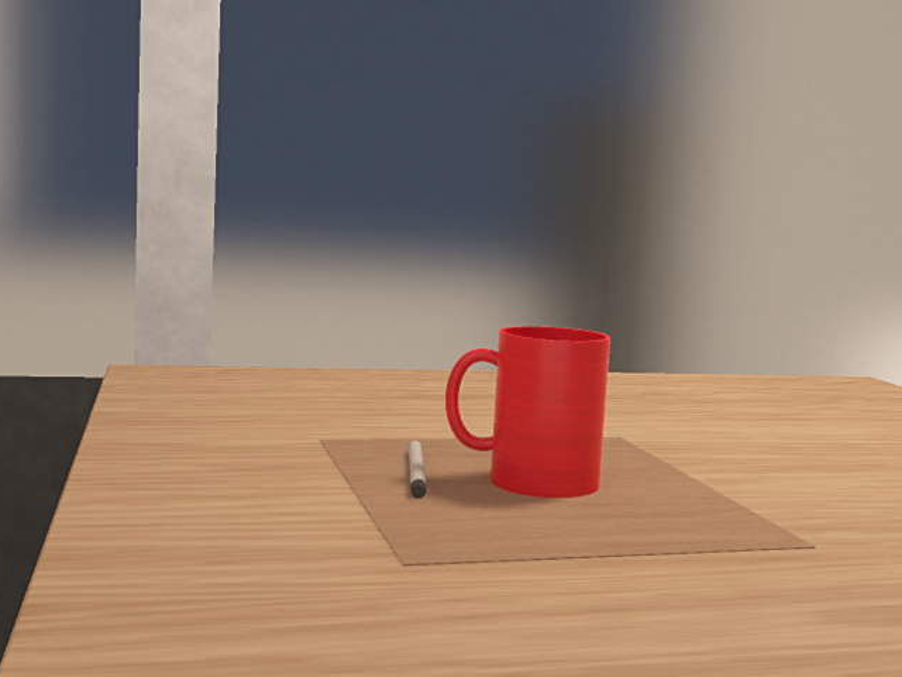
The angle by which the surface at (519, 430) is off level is 90°.
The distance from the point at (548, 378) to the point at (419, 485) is 12 cm.
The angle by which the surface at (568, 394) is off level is 90°.
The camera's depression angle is 8°.
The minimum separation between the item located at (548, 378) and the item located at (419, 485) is 3 cm.
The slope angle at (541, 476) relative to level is 90°.
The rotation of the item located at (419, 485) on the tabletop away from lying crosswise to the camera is 87°.
